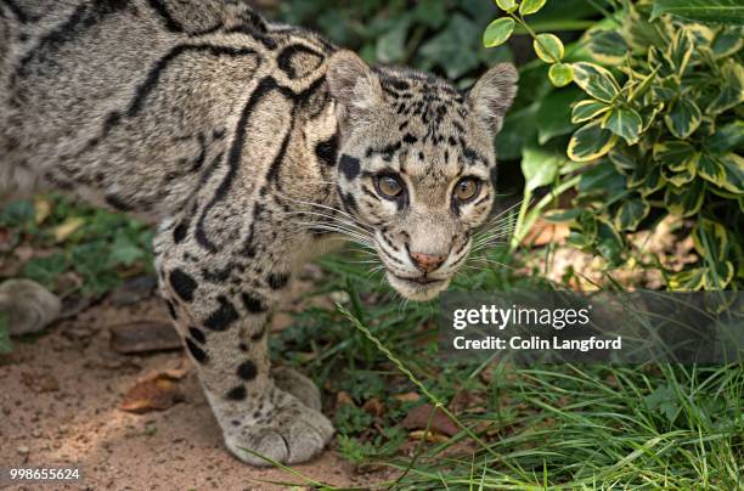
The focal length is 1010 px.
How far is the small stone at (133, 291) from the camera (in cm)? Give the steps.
Edges: (110, 299), (156, 282)
True size: about 33.8 cm
Size in the image = sqrt((156 - 110)^2 + (299 - 282)^2) = 49 px
Distance from the camera = focal length * true size / size in the image = 1010 * 33.8 / 49 = 696.7 cm
